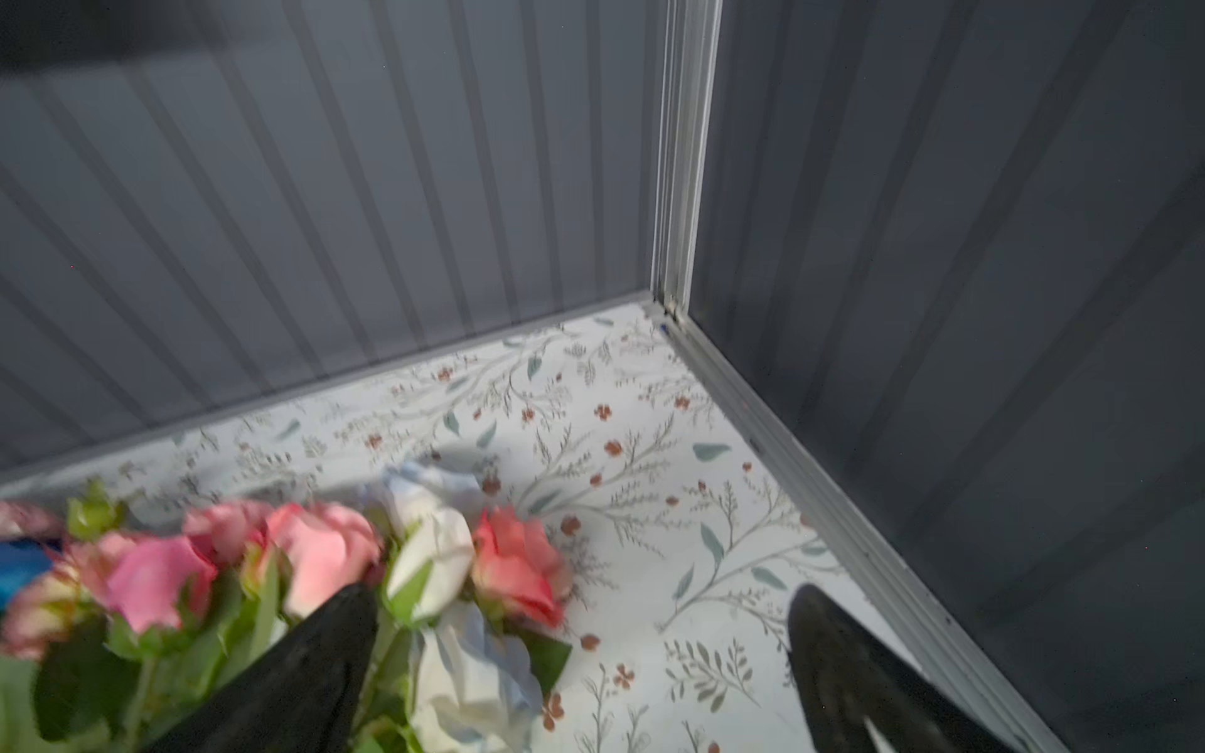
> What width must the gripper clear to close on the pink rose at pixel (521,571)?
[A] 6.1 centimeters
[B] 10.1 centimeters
[A] 6.1 centimeters
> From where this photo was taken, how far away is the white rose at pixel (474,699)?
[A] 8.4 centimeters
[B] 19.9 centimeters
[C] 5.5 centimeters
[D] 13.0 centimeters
[B] 19.9 centimeters
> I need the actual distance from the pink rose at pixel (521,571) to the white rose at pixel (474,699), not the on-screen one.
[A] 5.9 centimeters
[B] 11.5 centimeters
[A] 5.9 centimeters
